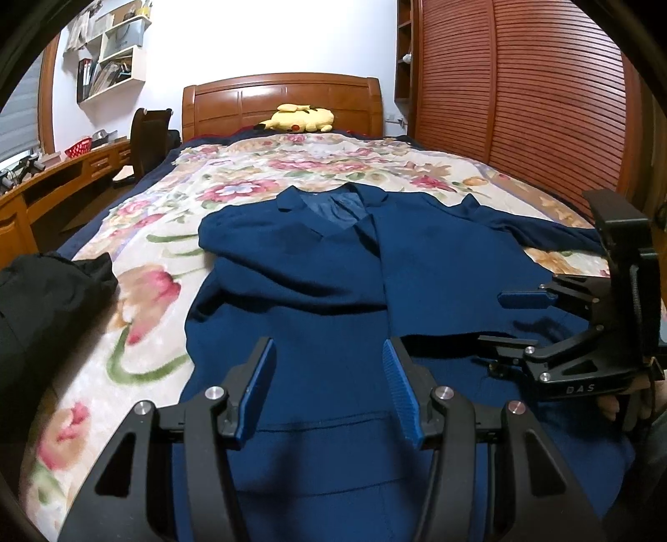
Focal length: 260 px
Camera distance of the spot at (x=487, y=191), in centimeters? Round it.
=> approximately 62 centimeters
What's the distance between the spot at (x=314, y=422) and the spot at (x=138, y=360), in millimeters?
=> approximately 172 millimeters
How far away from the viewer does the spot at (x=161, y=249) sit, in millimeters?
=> approximately 339 millimeters
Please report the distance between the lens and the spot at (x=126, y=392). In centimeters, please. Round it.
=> approximately 15 centimeters
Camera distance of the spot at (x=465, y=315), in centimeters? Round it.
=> approximately 19 centimeters
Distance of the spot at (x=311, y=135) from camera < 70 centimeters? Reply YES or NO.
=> NO
